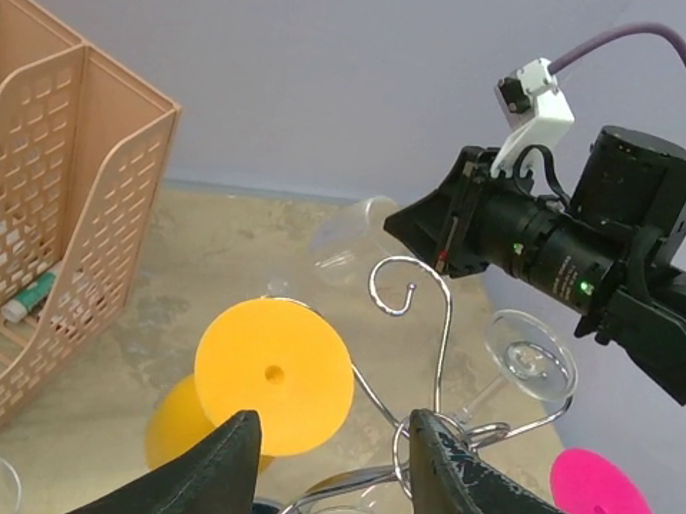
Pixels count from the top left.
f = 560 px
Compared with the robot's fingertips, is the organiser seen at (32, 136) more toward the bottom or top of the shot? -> Top.
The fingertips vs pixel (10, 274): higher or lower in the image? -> Lower.
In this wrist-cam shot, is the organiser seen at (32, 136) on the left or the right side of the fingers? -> Left.
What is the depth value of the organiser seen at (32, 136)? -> ~41.7 cm.
